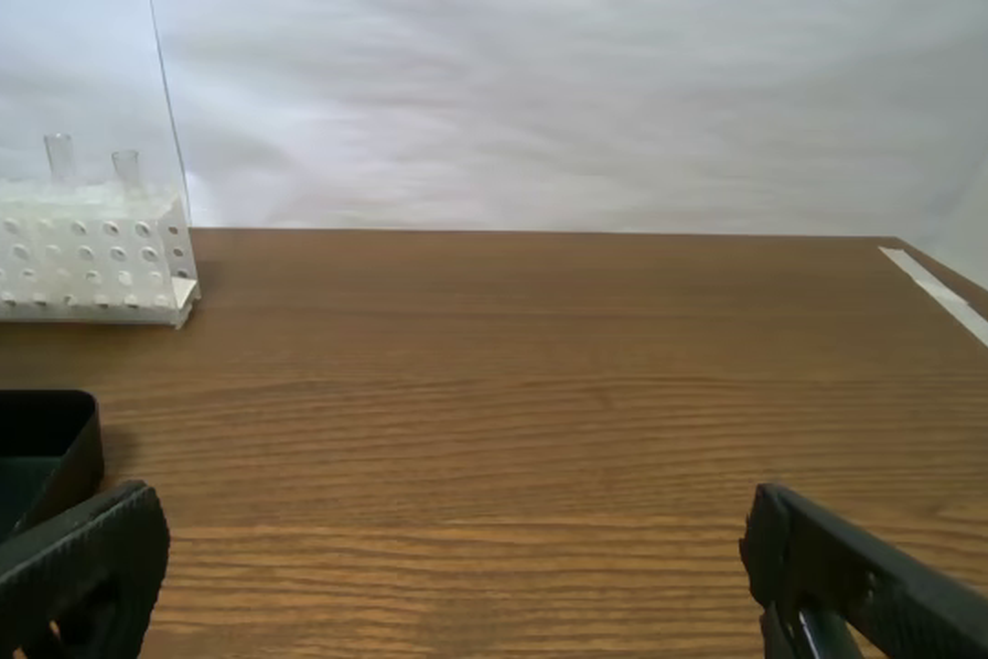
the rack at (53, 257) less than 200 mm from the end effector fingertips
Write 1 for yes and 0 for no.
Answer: 0
